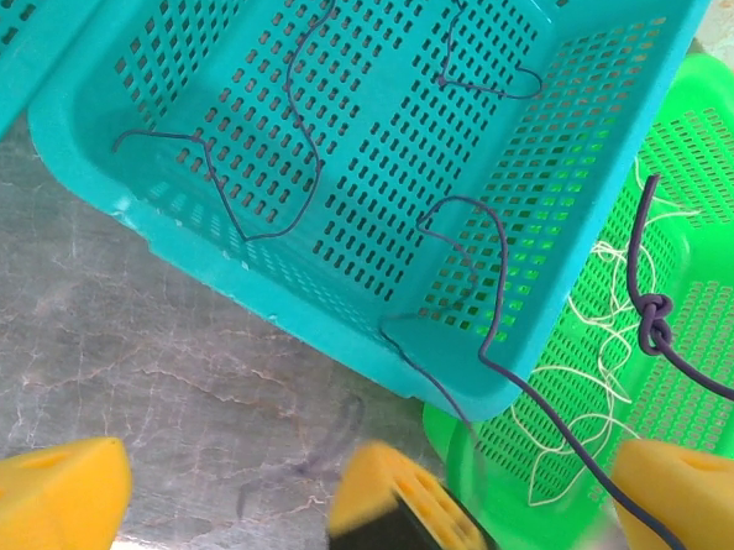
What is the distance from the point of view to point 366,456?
21.5 centimetres

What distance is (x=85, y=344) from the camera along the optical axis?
0.889 feet

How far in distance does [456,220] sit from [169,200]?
21.0 cm

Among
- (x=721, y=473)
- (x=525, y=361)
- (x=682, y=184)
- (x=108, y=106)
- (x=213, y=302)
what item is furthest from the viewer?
(x=682, y=184)

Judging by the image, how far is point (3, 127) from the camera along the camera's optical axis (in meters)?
0.162

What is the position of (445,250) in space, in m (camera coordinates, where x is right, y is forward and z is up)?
(0.057, 0.355, 0.018)

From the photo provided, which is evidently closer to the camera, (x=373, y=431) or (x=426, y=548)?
(x=426, y=548)

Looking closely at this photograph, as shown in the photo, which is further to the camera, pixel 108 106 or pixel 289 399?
pixel 289 399

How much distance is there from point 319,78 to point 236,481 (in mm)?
267

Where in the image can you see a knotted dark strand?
(654, 324)

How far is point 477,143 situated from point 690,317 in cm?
27.6

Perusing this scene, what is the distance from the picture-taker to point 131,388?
0.926 feet

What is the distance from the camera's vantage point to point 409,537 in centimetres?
17.1

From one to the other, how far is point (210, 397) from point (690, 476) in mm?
276

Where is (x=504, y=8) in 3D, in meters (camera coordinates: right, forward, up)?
(0.106, 0.376, 0.206)

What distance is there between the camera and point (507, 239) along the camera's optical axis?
32.0 cm

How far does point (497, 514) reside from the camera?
13.30 inches

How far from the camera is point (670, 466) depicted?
0.255 ft
